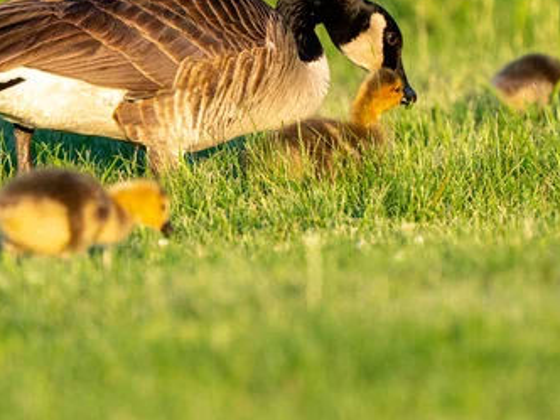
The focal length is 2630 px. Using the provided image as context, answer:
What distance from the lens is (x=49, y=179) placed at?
34.0 feet

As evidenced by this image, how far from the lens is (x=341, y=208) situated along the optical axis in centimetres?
1250

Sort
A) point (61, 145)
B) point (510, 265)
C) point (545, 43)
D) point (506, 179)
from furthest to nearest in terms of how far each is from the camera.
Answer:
point (545, 43) → point (61, 145) → point (506, 179) → point (510, 265)

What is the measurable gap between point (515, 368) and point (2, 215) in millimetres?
3299

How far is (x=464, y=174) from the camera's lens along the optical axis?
13.2 metres

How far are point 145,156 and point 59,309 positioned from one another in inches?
271

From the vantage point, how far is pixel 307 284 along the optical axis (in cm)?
889

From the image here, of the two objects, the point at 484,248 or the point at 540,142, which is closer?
the point at 484,248

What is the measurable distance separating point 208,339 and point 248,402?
2.24 ft

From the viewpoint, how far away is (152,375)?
24.2ft

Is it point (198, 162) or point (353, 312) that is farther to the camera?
point (198, 162)

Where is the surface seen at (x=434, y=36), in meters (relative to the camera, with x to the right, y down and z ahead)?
(1.50, -1.69, 25.54)

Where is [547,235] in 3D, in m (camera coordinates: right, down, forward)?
(1.11, 0.10, 10.83)

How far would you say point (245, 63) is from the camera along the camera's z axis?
49.5ft

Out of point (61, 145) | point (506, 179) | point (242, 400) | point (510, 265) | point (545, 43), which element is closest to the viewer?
point (242, 400)

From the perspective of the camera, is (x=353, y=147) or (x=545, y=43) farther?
(x=545, y=43)

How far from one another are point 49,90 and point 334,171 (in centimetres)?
163

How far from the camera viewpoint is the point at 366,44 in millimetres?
17816

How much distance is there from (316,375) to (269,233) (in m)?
4.43

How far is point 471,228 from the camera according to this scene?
37.7 ft

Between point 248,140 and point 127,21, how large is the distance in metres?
1.49

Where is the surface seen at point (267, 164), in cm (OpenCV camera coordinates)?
(-7, -24, 1400)

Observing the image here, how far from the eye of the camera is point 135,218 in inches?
436
